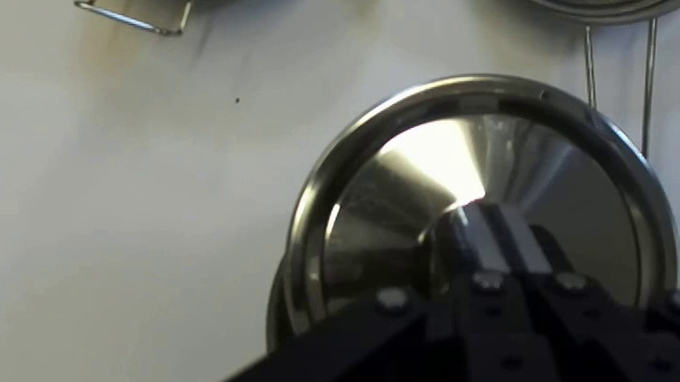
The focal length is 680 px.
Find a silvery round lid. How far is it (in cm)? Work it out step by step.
Location: (398, 215)
Edges: (290, 222), (656, 178)
Span in pixels = √((656 - 290)² + (222 - 178)²) = 369 px
Real span ≈ 9.9 cm
Depth = focal length · real span / span in pixels = 680 · 9.9 / 369 = 18.2 cm
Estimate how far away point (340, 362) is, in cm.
10.5
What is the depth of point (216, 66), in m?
0.243
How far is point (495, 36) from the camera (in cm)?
23.8
